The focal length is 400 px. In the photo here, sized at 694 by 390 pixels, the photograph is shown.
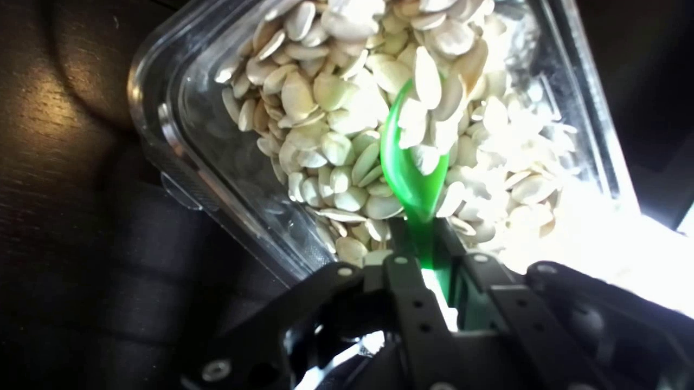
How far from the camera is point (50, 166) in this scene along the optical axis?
19.2 centimetres

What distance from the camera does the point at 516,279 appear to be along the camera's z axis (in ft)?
0.397

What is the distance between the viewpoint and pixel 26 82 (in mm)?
174

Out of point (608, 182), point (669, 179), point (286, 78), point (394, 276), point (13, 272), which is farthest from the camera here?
point (669, 179)

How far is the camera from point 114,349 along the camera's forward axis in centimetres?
24.9

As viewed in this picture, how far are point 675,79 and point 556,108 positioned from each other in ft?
0.436

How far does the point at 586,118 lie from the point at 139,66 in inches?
6.23

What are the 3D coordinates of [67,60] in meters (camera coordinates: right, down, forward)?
(-0.123, -0.060, 0.173)

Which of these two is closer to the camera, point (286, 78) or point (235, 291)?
point (286, 78)

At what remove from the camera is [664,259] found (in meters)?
0.298

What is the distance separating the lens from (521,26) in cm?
14.4

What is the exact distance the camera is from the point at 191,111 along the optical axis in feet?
0.454

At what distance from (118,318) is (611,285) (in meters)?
0.253

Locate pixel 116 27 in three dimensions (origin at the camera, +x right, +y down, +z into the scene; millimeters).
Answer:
(-100, -73, 170)

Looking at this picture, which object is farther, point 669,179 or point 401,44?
point 669,179

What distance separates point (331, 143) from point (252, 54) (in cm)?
4.6

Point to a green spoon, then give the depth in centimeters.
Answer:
[404,170], 15.1 centimeters

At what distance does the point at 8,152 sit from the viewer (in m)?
0.186
